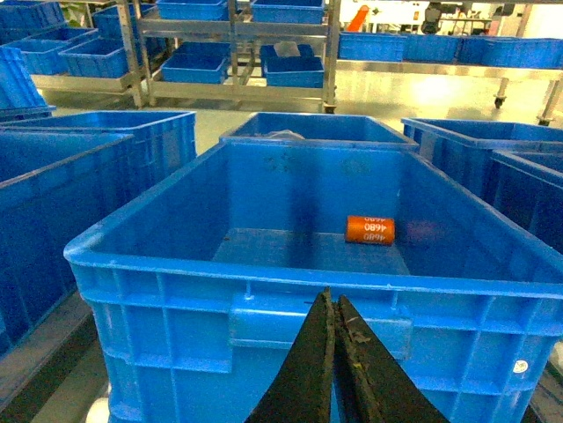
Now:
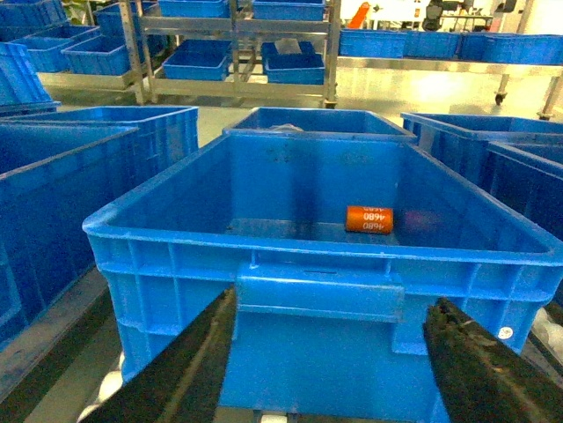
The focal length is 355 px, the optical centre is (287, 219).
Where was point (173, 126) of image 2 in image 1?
[170, 132]
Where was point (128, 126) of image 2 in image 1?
[123, 133]
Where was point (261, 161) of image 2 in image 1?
[259, 170]
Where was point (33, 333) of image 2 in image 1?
[17, 357]
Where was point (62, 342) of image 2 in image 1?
[47, 366]
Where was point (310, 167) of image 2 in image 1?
[310, 176]
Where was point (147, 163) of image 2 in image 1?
[142, 171]
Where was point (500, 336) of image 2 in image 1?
[514, 369]
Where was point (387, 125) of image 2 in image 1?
[388, 132]
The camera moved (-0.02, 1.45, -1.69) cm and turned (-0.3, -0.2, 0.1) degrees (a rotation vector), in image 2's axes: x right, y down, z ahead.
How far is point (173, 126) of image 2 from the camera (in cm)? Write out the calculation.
In image 1: (170, 132)
Lens distortion: small
Corrected for the turn = (170, 132) rotated by (0.3, 0.2, -0.1) degrees = (171, 130)
Parallax in y = 130 − 126 = 4 px, too small to triangulate
Depth ≈ 86.1 cm
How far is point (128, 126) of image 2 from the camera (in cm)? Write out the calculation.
In image 1: (123, 133)
Lens distortion: small
Corrected for the turn = (123, 133) rotated by (0.3, 0.2, -0.1) degrees = (124, 131)
Parallax in y = 131 − 126 = 5 px, too small to triangulate
Depth ≈ 66.4 cm
